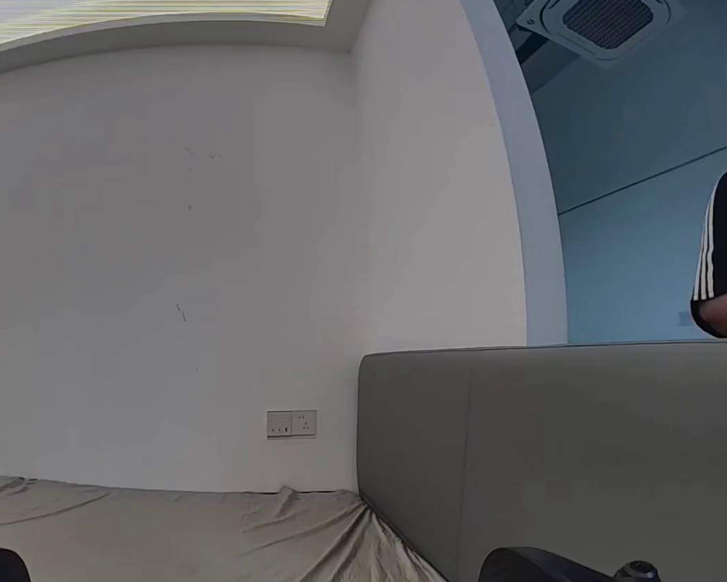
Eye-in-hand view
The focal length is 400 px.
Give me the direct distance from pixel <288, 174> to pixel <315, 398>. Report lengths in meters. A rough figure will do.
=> It's about 0.86 m.
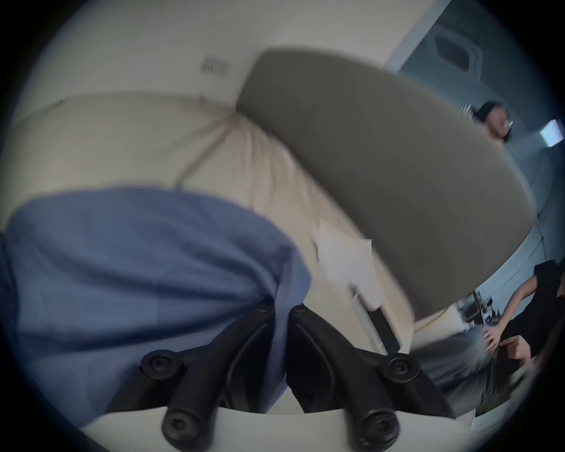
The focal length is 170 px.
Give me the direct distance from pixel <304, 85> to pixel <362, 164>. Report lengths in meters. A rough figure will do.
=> It's about 0.40 m.
